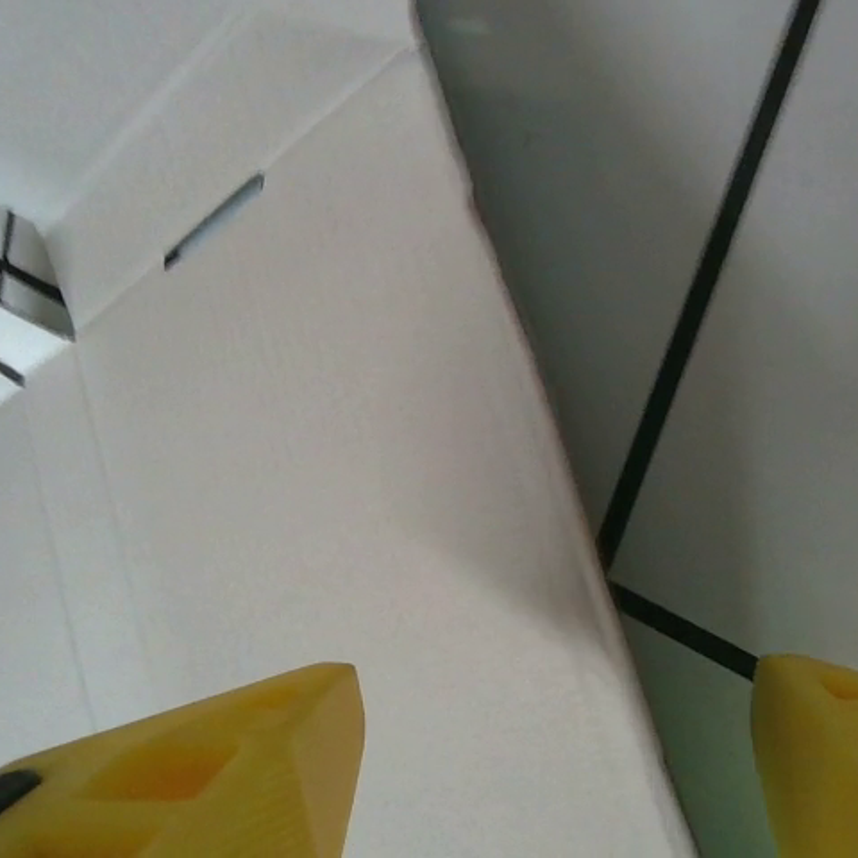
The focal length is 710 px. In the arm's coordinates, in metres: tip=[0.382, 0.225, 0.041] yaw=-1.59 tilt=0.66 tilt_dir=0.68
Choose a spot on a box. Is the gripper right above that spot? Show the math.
Box: pixel (286, 449)
Going straight down, the gripper lands at: (629, 643)
Offset right in the picture ≈ -0.078 m
Offset up in the picture ≈ 0.035 m
Picture right, in the arm's axes = (cos(yaw), sin(yaw)) = (cos(-1.59), sin(-1.59)) = (-0.019, -1.000)
Picture up, in the arm's axes = (-sin(yaw), cos(yaw)) = (1.000, -0.019)
Move = offset right · picture right + offset up · picture up = -0.078 · (-0.019, -1.000) + 0.035 · (1.000, -0.019) = (0.036, 0.077) m
Goal = tip + move = (0.382, 0.225) + (0.036, 0.077) = (0.418, 0.302) m
Length of the move = √(0.036² + 0.077²) = 0.085 m
Lined up (within 0.02 m)? 0.085 ≥ 0.02, so no
